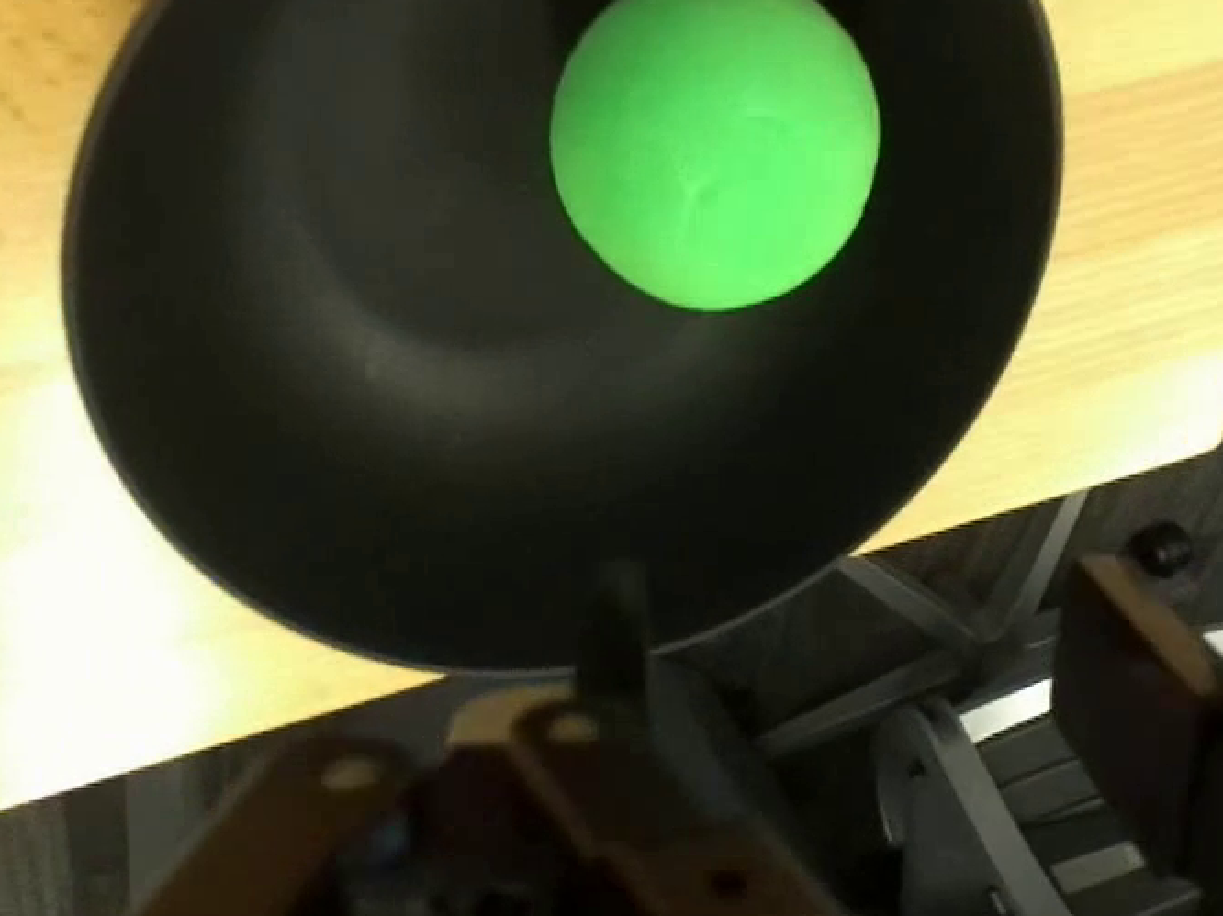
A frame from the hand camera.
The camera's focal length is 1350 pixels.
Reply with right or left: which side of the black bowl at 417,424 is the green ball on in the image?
Right.

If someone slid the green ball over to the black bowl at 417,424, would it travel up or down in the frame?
Down.

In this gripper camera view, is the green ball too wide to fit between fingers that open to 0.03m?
Yes.

